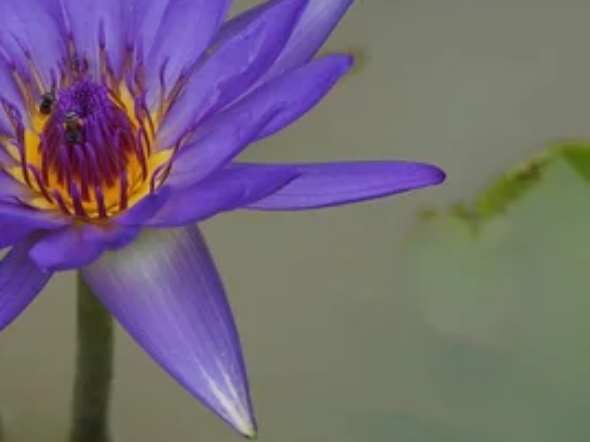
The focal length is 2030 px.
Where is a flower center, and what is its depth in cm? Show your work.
Pixel: (89, 148)
Opposite edges: (40, 93), (135, 201)
Size in pixels = √((135 - 40)² + (201 - 93)²) = 144 px
Physical size ≈ 2.7 cm
Distance = focal length · physical size / size in pixels = 2030 · 2.7 / 144 = 38.1 cm
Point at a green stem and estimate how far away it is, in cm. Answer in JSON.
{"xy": [91, 383], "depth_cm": 42.6}
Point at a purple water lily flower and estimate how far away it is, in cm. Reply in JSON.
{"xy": [91, 124], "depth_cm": 37.4}
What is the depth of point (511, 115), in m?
0.53
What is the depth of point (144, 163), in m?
0.39
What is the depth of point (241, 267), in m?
0.52
